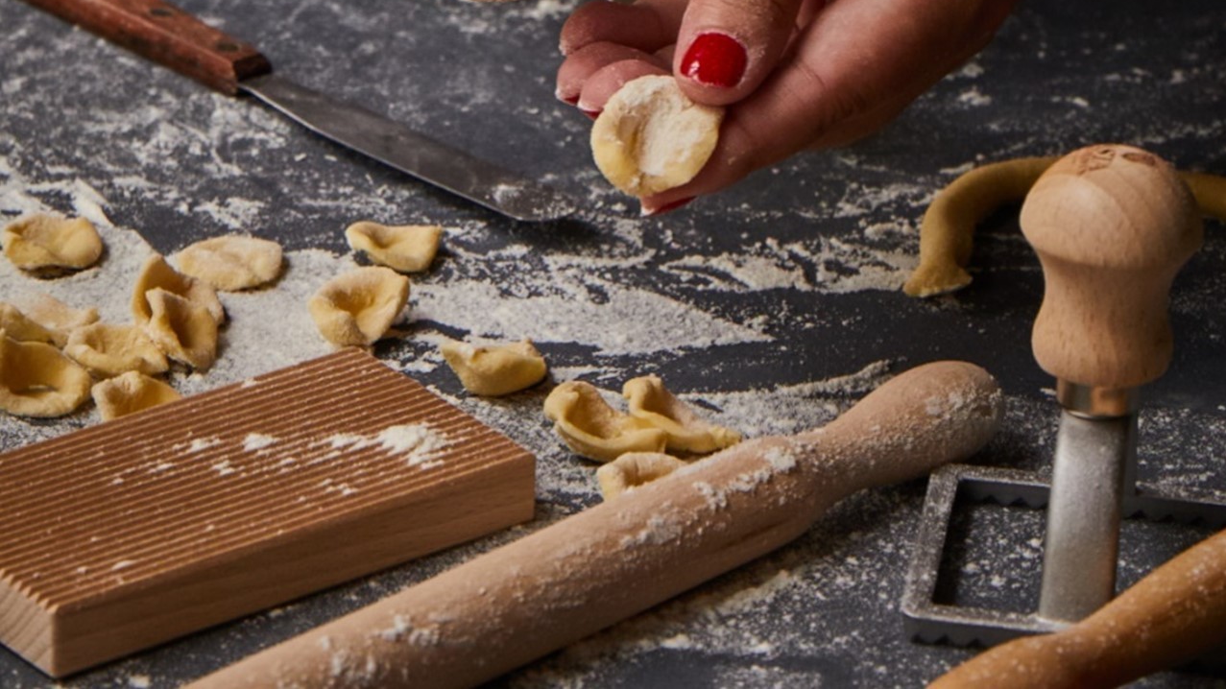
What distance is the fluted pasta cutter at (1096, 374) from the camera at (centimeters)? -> It's 62.4cm away.
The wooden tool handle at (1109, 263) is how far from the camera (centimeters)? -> 60.6cm.
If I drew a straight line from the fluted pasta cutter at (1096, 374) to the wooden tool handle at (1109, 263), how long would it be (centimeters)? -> Approximately 3.1cm.
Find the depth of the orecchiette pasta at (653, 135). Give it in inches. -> That's 27.8in.
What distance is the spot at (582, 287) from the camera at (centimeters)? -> Estimated at 79.7cm.
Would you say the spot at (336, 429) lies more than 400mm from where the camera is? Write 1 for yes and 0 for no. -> 1
